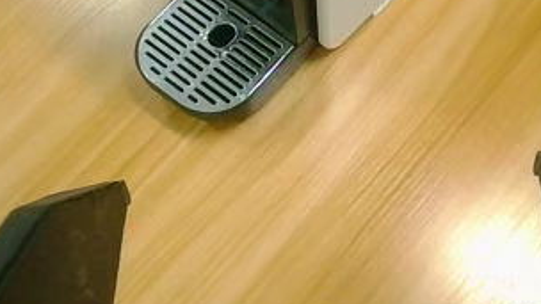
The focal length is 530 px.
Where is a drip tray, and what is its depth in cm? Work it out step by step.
Position in the image: (207, 54)
Endpoints: (155, 20), (268, 93)
Apparent size = √((268 − 155)² + (93 − 20)²) = 135 px
True size ≈ 8.7 cm
Distance from the camera = focal length × true size ÷ apparent size = 530 × 8.7 ÷ 135 = 34.2 cm
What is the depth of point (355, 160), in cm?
33.2
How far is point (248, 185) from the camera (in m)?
0.33
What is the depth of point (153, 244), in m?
0.32
